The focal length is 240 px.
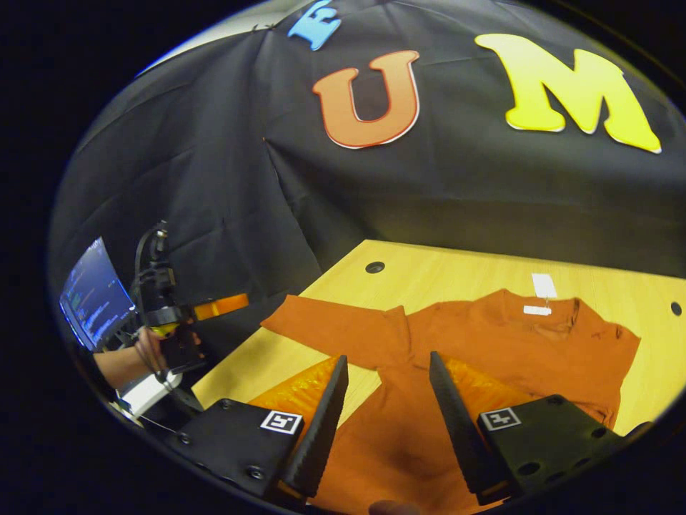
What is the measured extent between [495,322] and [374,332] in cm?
23.4

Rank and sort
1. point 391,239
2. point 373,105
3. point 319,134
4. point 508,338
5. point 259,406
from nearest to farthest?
point 259,406
point 508,338
point 373,105
point 319,134
point 391,239

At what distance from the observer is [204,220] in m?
0.802

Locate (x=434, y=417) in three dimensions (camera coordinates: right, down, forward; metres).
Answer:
(0.112, 0.251, 0.224)

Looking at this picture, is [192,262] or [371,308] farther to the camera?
[192,262]

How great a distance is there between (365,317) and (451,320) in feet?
0.604

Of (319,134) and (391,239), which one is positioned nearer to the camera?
(319,134)

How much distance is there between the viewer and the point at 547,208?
321mm

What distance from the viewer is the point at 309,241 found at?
86.2 cm

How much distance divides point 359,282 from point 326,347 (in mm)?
237

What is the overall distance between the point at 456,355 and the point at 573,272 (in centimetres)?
39.3

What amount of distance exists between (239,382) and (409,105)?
2.577ft

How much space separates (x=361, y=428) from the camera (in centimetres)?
24.1

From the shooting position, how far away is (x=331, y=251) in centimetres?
87.0

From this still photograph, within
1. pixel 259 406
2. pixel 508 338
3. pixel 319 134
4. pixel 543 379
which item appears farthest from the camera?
pixel 319 134

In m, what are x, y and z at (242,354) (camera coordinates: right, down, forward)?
(-0.268, 0.269, 0.498)

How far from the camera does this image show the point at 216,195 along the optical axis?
2.372 ft

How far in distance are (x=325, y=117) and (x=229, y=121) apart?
352mm

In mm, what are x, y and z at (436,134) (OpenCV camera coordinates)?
(181, -298, 388)

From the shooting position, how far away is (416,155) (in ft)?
1.477

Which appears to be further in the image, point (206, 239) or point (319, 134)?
point (206, 239)

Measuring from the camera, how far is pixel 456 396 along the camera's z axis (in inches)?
3.10

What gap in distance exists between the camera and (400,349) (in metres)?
0.366
